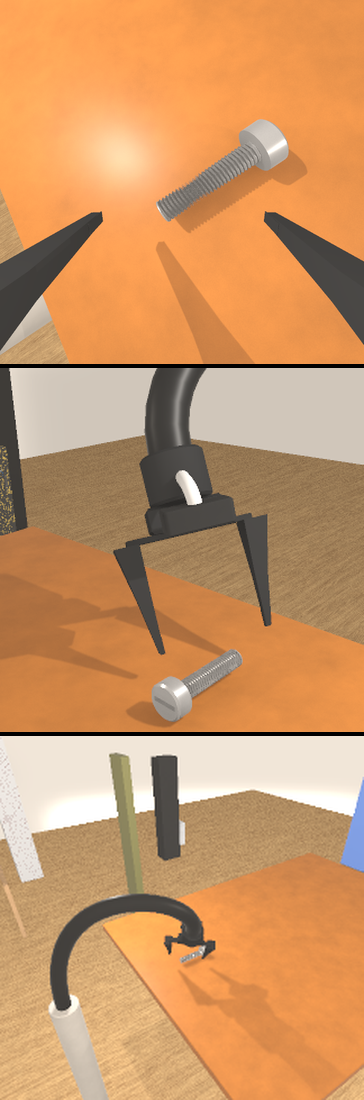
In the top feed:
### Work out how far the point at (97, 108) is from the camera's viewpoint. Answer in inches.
About 7.7 inches

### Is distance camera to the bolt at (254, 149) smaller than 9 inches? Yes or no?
Yes

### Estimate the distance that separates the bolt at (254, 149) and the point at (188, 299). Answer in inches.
About 5.2 inches

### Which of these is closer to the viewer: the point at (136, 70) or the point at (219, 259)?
The point at (219, 259)

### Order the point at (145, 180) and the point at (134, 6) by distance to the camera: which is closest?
The point at (145, 180)

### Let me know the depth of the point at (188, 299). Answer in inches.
About 5.8 inches

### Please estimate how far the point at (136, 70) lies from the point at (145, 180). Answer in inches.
About 4.9 inches

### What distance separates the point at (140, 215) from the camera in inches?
About 6.6 inches

